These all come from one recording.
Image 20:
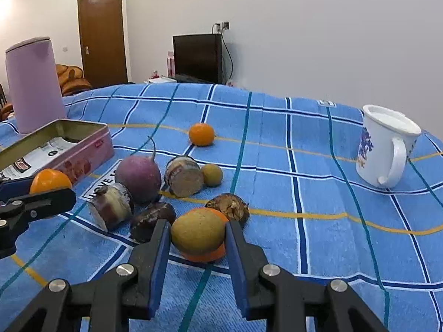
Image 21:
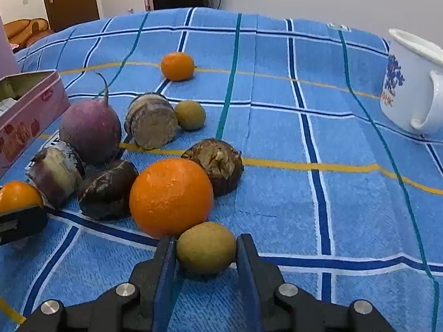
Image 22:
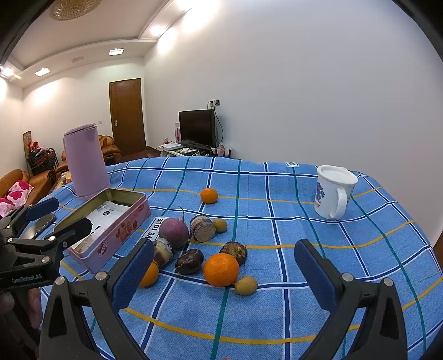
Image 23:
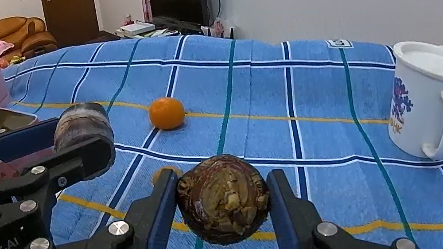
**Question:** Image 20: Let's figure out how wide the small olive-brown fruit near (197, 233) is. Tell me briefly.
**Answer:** Close to 2.7 centimeters.

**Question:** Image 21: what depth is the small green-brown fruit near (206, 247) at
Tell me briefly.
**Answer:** 11.0 centimeters or so.

